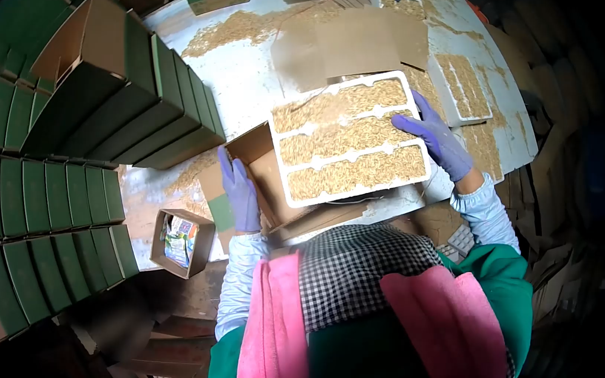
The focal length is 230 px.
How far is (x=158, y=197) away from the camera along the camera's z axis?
0.67 m

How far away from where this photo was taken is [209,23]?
71.5 cm

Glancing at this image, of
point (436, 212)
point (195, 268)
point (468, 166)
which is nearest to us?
point (468, 166)

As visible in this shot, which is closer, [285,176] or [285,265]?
[285,265]

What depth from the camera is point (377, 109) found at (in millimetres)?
327

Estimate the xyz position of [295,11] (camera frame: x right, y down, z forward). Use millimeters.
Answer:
(-20, -704, 702)

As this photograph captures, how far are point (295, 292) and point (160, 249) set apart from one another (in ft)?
1.74

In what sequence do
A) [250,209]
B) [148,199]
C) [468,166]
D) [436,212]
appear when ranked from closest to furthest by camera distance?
[468,166] < [250,209] < [148,199] < [436,212]

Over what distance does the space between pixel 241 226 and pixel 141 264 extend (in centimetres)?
59.8

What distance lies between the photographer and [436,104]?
24.42 inches

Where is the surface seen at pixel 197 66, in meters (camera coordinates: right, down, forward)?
(-0.387, -0.458, 0.697)

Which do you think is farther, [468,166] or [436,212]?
[436,212]

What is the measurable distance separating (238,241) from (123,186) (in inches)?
25.62

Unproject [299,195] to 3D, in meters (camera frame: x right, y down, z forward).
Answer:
(-0.005, 0.011, 0.376)

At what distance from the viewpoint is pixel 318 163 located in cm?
36.1

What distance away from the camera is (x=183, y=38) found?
709 mm

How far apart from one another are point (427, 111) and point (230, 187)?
1.222 ft

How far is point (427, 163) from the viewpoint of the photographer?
319mm

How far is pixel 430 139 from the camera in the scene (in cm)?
29.7

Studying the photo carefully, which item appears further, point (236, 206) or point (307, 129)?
point (236, 206)

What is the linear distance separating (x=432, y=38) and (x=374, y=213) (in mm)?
827

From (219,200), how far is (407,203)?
1.872 ft

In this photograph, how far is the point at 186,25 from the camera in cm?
71.9
